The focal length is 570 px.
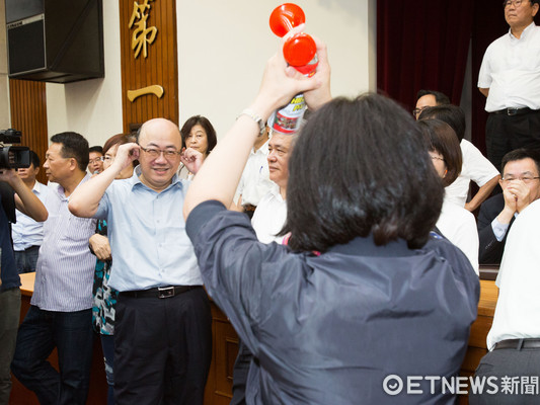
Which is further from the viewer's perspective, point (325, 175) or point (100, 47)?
point (100, 47)

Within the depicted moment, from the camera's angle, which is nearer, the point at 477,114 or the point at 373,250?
the point at 373,250

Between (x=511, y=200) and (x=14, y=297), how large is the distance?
2.33 metres

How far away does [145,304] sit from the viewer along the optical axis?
2.11 meters

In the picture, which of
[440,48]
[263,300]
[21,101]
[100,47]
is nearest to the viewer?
[263,300]

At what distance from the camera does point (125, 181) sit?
7.53ft

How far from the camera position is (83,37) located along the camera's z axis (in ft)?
18.3

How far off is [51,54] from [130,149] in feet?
12.2

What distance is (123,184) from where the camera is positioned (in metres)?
2.27

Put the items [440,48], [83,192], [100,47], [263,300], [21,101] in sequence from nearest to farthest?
1. [263,300]
2. [83,192]
3. [440,48]
4. [100,47]
5. [21,101]

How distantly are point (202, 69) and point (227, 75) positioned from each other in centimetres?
28

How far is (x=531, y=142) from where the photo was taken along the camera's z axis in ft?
12.2

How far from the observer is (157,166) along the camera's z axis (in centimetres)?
224

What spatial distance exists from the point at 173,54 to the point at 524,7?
287 centimetres

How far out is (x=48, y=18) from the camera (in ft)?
17.4

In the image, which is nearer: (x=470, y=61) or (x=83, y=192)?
(x=83, y=192)

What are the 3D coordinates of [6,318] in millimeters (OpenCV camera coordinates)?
(-1110, 489, 2386)

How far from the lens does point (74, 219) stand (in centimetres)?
265

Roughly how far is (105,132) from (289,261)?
5282mm

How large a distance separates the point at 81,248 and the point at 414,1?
303 centimetres

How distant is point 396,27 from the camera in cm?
421

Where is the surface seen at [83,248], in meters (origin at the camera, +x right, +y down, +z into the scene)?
(-0.88, 0.22, 2.67)

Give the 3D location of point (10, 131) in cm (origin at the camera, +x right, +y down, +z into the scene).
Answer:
(-101, -28, 221)
